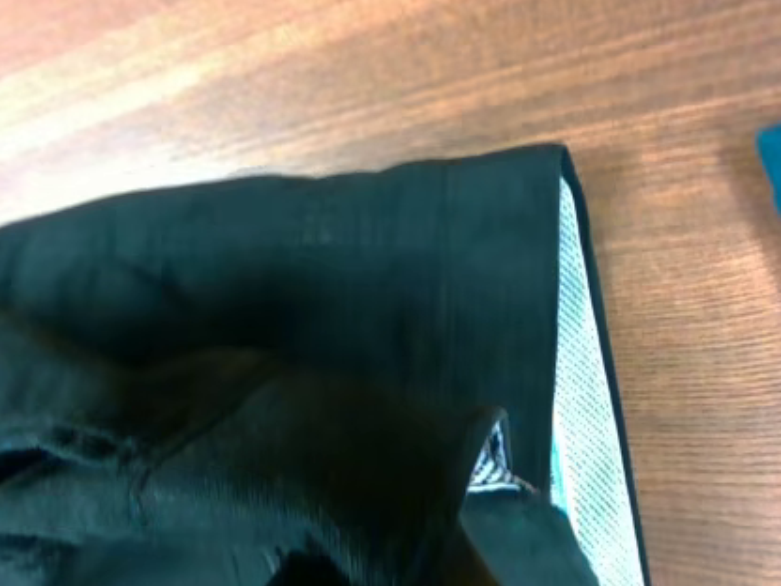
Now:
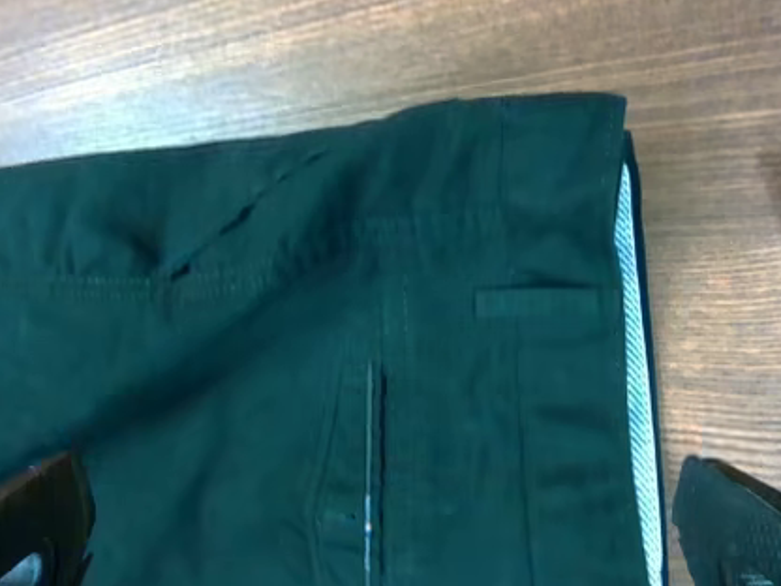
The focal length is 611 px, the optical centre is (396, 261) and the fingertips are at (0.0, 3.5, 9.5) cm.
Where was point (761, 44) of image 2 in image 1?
[706, 23]
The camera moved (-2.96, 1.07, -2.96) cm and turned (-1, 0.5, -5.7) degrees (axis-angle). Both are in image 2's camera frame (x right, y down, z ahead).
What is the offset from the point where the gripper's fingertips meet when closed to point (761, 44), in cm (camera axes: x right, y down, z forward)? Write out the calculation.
Match in image 1: (706, 23)
Lens distortion: small
With the camera's turn undone = (706, 23) rotated by (1, -0.5, 5.7) degrees = (724, 44)
Disparity in x = 724 - 761 = -37 px
Pixels from centre = 724 - 396 = 328 px
Depth = (focal length * move right - pixels from centre * move ahead) / disparity = (611 * (-2.96) - 328 * (-2.96)) / (-37) = (-1808.56 - (-970.88)) / (-37) = -837.68 / (-37) = 22.6 cm
Right of the camera ~ 13.6 cm
Down from the camera ~ -8.2 cm
From the fingertips = (right, down, depth) - fingertips = (13.6, -8.2, 22.6) - (0.0, 3.5, 9.5) = (13.6, -11.7, 13.1) cm
Between the fingers? no
